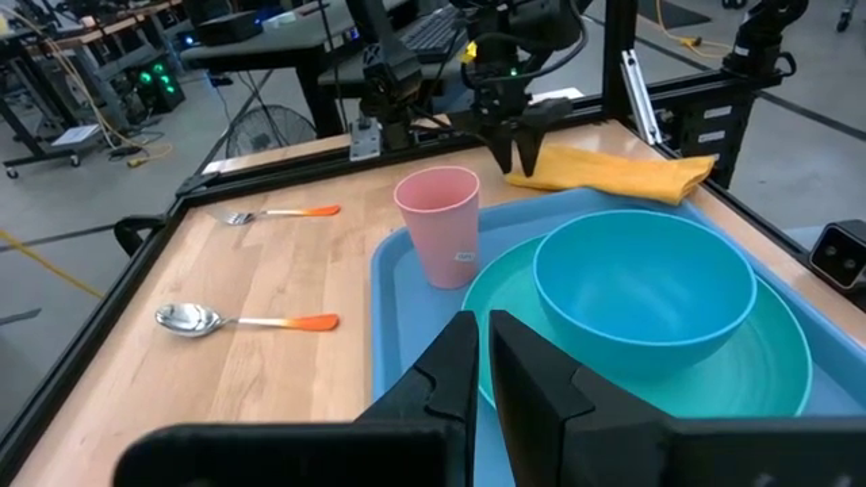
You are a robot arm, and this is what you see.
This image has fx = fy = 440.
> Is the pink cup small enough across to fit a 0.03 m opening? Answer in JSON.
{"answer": false}
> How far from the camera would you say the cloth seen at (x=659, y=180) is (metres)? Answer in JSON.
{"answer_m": 0.514}
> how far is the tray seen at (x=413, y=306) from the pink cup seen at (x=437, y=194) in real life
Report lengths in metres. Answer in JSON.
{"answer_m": 0.118}
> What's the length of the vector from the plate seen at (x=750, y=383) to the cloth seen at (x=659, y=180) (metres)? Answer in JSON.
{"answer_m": 0.272}
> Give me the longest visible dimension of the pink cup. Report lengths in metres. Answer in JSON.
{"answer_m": 0.119}
